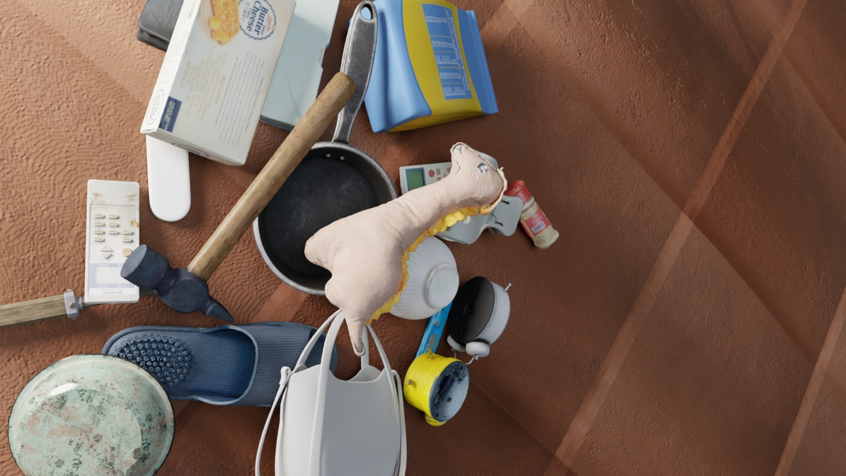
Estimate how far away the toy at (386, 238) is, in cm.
73.3
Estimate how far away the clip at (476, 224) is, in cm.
84.2
